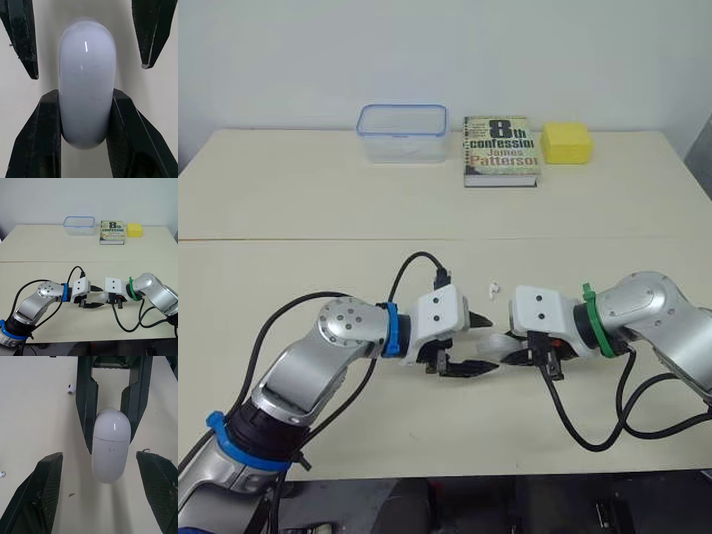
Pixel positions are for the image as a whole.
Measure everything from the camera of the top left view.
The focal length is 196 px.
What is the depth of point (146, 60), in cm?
9.0
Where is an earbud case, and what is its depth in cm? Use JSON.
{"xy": [86, 84], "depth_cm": 6.9}
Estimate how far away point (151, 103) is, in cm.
16.5
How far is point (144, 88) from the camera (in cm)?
16.9
